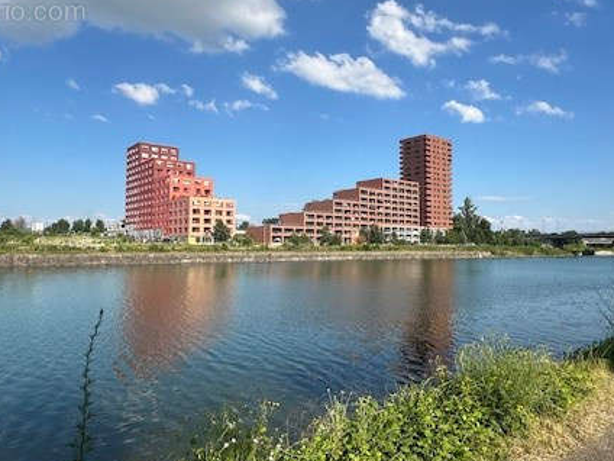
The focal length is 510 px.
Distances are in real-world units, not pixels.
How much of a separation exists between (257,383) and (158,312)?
1883 cm

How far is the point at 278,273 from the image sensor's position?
77.0 metres

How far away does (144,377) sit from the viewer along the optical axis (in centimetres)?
1905

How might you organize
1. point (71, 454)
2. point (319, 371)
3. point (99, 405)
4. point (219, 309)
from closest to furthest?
point (71, 454), point (99, 405), point (319, 371), point (219, 309)

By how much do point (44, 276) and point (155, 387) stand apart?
5336cm

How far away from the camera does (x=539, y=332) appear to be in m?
29.1

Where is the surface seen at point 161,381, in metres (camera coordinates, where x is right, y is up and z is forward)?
(-5.32, -5.53, 18.49)

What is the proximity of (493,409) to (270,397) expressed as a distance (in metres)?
8.74

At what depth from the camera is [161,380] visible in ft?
61.3

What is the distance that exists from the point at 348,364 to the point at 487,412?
12.0 m

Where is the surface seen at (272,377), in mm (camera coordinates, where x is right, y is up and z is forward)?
(-1303, -5592, 19324)

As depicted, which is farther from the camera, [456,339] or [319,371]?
[456,339]

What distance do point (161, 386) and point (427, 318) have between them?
66.7 feet

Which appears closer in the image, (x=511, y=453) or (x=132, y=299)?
(x=511, y=453)

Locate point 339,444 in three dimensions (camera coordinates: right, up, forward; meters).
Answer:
(0.52, -3.42, 8.18)

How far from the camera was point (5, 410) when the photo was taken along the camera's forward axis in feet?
50.6

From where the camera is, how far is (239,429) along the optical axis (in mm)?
10670

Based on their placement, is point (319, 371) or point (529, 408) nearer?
point (529, 408)

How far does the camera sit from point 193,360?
2172cm

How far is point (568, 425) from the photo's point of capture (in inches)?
386

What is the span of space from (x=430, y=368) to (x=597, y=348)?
650cm

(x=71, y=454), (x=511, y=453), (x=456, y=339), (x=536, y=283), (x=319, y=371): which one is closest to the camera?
(x=511, y=453)

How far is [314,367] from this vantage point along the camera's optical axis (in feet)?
68.6
